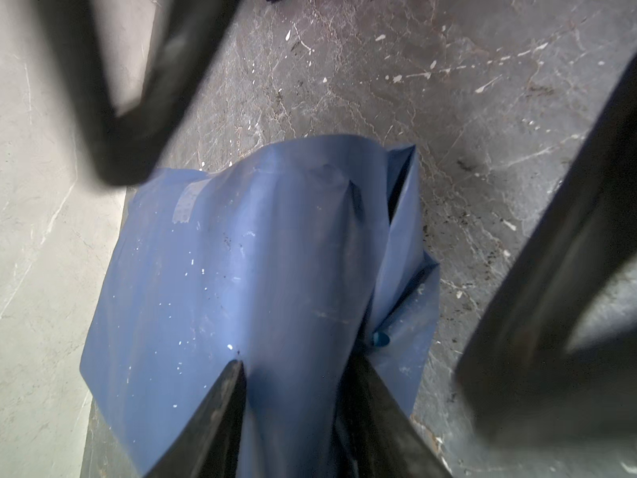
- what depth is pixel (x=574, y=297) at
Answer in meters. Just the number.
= 0.112
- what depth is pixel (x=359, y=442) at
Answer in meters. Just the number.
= 0.082
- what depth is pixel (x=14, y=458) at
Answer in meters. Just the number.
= 0.302
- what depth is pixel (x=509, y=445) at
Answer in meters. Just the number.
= 0.114
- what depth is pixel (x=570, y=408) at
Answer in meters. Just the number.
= 0.107
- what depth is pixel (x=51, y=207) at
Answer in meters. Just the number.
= 0.358
